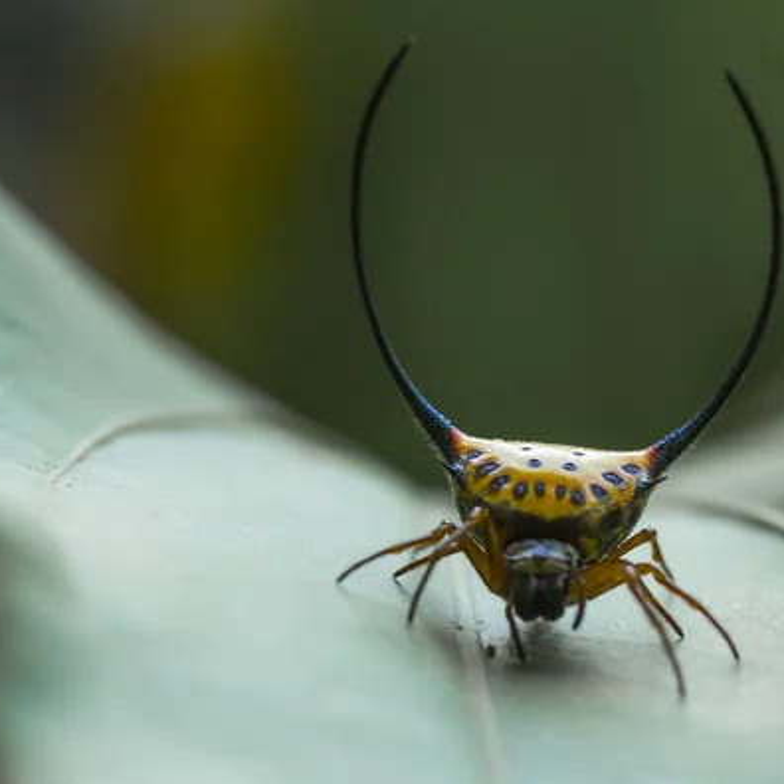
Checking the surface at [22, 563] against the spiny orb-weaver spider at pixel [551, 488], the farther from the camera turns out to be the spiny orb-weaver spider at pixel [551, 488].
The surface at [163, 644] appears at a camera distance of 7.0 cm.
In this image, the depth of the surface at [208, 652] is roughly 7.1 cm.
The camera sees the surface at [20, 658] at a depth of 6.5 cm.
